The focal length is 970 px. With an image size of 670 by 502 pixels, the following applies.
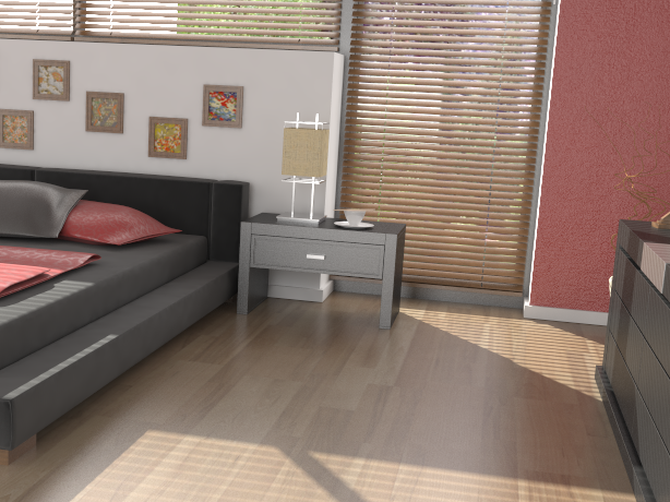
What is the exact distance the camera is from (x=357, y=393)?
130 inches

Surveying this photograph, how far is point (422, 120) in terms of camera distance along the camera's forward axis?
483 centimetres

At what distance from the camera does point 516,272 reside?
16.0 ft

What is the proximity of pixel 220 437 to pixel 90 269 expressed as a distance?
3.59 ft

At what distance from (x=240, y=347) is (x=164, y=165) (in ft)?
4.51

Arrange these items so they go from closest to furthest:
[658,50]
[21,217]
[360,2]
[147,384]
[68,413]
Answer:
[68,413], [147,384], [21,217], [658,50], [360,2]

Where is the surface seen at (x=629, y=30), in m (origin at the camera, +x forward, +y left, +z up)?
(4.46, -1.31, 0.99)

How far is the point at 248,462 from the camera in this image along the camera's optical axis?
2.61m

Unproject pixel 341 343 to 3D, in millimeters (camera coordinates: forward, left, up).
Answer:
(3976, -24, -379)

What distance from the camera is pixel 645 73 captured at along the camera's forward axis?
176 inches

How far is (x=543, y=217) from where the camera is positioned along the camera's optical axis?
4634mm

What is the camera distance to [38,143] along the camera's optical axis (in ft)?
16.1

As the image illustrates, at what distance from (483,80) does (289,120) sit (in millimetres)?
957

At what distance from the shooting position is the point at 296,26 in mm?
4873

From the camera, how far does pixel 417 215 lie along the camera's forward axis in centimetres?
492

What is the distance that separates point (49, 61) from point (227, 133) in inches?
39.0

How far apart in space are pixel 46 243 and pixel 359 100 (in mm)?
1728

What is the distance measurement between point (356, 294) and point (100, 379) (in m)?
2.21

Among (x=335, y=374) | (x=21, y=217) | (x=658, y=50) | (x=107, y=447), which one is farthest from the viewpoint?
(x=658, y=50)

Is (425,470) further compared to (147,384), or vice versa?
(147,384)

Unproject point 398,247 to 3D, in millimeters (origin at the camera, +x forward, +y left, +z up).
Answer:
(4331, -281, 16)

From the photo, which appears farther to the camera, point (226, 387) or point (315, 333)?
point (315, 333)

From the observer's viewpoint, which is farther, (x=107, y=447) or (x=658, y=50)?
(x=658, y=50)
